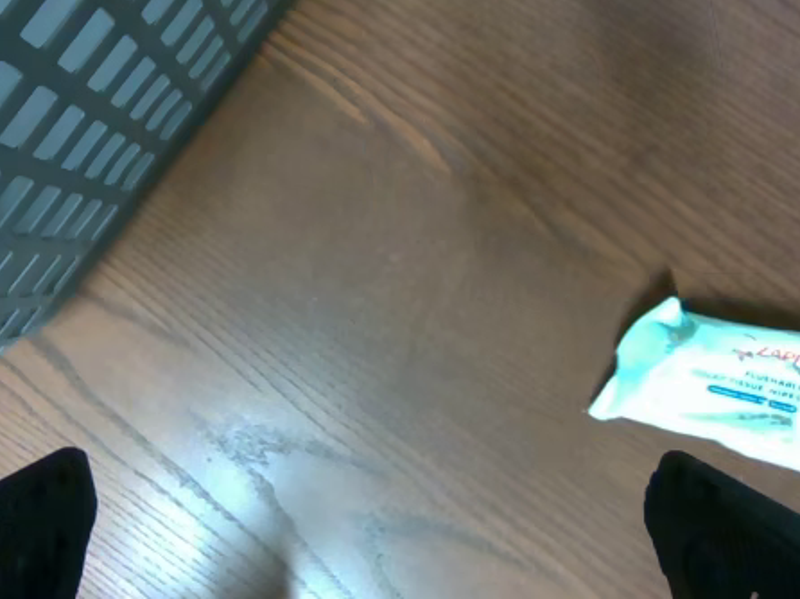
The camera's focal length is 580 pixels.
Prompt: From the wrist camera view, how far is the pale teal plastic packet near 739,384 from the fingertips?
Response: 12.6 in.

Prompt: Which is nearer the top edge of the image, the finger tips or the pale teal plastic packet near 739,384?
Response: The pale teal plastic packet near 739,384.

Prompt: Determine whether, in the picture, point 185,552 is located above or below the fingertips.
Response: Below.

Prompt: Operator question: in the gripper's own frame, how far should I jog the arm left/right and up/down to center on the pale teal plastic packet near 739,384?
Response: Right by 8.4 in, then down by 5.1 in.

